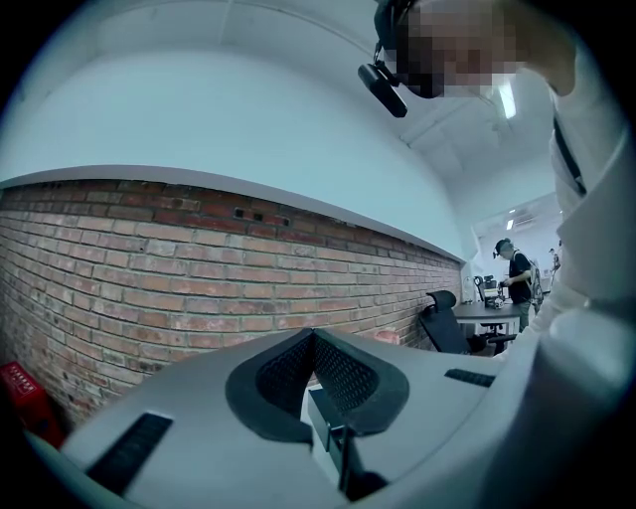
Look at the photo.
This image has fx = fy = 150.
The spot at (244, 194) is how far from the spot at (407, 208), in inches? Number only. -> 43.1
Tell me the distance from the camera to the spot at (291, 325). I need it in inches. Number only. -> 21.9
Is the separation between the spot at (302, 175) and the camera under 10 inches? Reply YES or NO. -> NO
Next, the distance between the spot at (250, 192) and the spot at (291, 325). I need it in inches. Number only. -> 21.1
